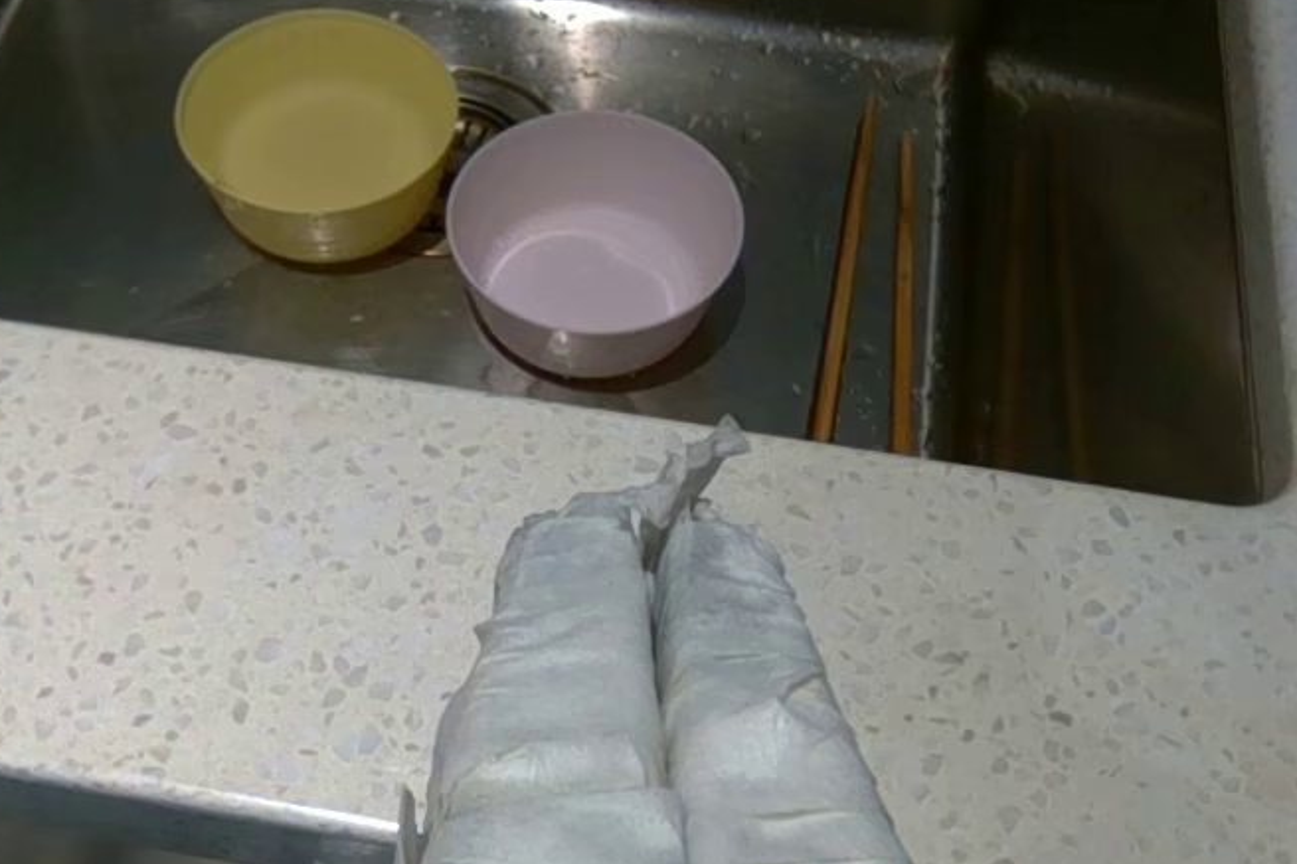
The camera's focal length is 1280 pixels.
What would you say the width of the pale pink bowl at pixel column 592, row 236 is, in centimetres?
12.1 centimetres

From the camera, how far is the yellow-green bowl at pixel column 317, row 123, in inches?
22.3 inches

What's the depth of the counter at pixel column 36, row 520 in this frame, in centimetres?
26.2 centimetres

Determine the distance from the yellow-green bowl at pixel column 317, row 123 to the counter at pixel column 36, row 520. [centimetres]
36.6 centimetres

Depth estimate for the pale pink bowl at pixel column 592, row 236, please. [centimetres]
55.4 centimetres

